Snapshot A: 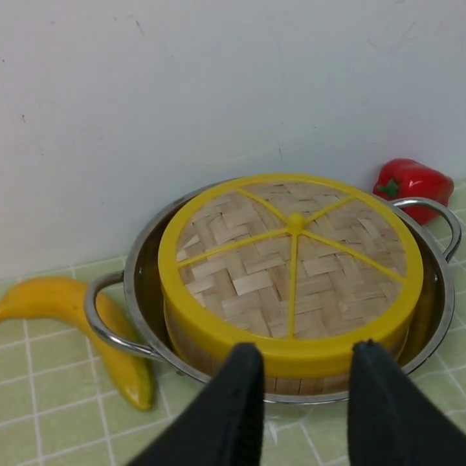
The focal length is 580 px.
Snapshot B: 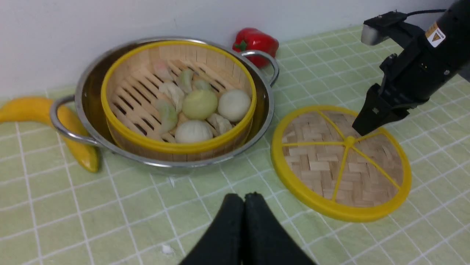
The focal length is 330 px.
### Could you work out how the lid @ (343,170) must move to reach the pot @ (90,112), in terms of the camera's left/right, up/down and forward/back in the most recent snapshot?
34.8 cm to the left, 8.1 cm up, 5.1 cm back

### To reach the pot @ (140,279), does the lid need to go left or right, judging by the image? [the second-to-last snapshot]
left

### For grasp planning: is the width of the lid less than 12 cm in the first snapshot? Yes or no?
no

